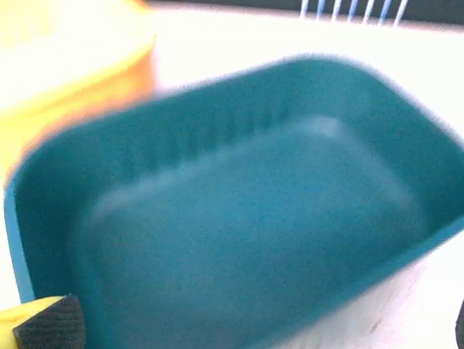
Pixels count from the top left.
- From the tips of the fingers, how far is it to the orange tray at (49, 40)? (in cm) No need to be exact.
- Approximately 40 centimetres
